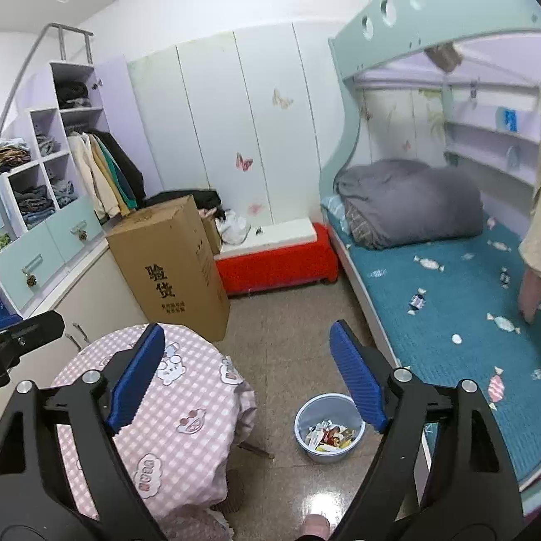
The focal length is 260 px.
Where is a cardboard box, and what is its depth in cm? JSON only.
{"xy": [214, 239], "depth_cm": 167.5}
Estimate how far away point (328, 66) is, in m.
1.32
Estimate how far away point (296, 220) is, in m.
1.88
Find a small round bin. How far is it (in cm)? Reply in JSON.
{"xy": [334, 406], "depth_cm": 82.1}
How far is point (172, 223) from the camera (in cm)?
116.7
